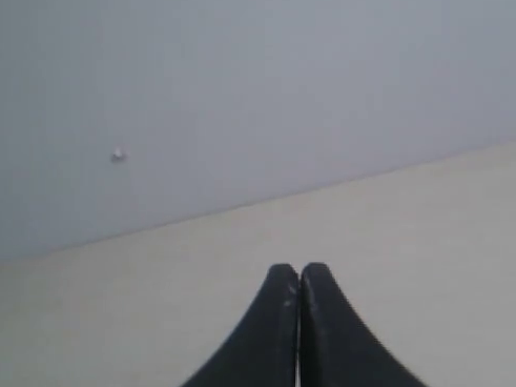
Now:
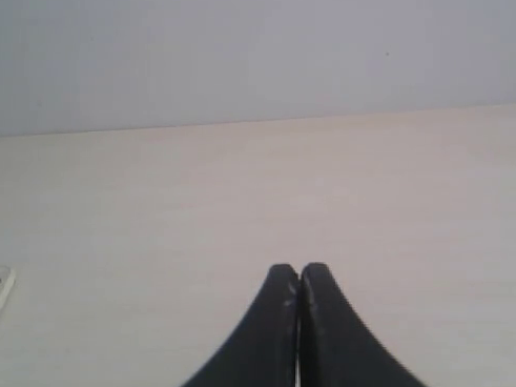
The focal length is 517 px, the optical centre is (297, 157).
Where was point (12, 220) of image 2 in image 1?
[208, 315]
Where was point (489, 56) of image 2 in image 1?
out of view
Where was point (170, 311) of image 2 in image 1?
out of view
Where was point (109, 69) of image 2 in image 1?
[263, 149]
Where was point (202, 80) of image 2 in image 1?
[350, 142]
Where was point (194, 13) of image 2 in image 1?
[333, 82]
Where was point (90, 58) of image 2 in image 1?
[245, 142]
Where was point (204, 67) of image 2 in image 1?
[350, 130]
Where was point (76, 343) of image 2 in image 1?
out of view
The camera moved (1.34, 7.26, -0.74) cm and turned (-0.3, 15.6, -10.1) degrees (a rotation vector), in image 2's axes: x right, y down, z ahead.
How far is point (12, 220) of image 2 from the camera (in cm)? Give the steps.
In image 1: (208, 315)
Lens distortion: small
Without the rotation = (208, 315) rotated by (0.3, -15.6, 10.1) degrees = (23, 294)
Parallax in y = 294 - 220 = 74 px
Pixels from centre = 294 - 157 = 137 px
Depth = (focal length * move down - pixels from centre * move ahead) / parallax = (517 * 7.26 - 137 * (-0.74)) / 74 = (3753.42 - (-101.38)) / 74 = 3854.8 / 74 = 52.1 cm
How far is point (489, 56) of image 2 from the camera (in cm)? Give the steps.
In image 1: out of view, so can't triangulate
Depth ~ 65.0 cm
